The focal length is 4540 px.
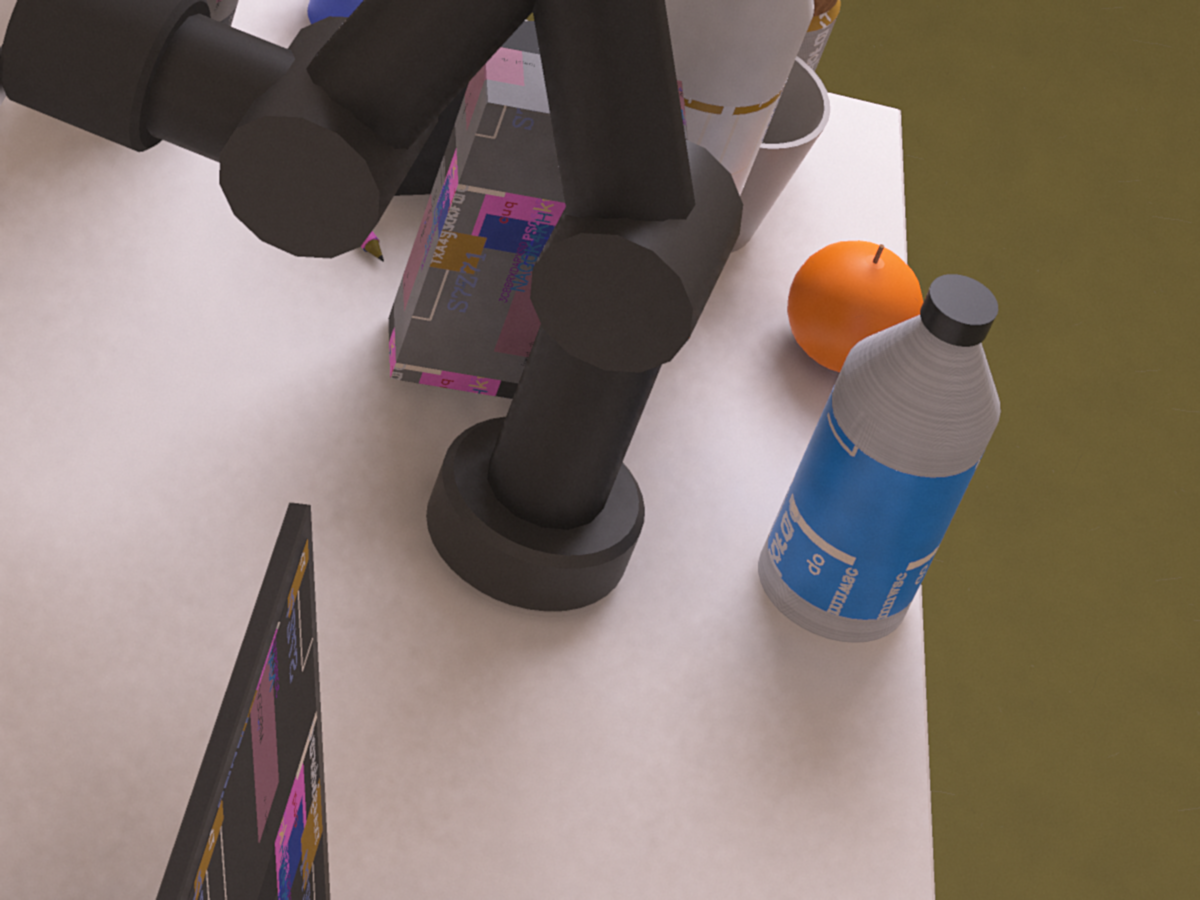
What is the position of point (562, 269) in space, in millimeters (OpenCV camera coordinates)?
(-15, -72, 1819)

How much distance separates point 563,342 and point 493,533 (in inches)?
4.34

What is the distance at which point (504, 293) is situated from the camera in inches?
77.96

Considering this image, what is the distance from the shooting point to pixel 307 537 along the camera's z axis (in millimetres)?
1632

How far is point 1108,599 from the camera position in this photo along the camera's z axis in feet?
11.115

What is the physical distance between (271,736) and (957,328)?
0.407m

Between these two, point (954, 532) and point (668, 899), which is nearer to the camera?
point (668, 899)

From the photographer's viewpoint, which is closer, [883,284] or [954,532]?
[883,284]

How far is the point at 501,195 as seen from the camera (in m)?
1.940

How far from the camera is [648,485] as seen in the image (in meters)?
2.012

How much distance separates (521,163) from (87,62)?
20.8 cm

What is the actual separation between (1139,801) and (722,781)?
4.573ft

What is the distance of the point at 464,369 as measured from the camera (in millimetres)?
2011

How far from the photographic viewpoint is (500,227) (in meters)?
1.953

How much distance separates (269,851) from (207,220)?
19.60 inches

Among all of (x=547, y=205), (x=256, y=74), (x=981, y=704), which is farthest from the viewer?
(x=981, y=704)

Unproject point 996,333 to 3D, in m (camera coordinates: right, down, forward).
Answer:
(0.312, -0.092, 3.572)

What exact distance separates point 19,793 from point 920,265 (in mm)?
1906

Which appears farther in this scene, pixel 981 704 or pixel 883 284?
pixel 981 704

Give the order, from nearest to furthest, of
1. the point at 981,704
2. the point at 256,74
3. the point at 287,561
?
the point at 287,561 < the point at 256,74 < the point at 981,704

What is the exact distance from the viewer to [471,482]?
193.0cm

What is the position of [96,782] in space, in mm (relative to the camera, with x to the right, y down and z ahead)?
(-200, 132, 1799)

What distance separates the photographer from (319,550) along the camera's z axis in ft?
6.317
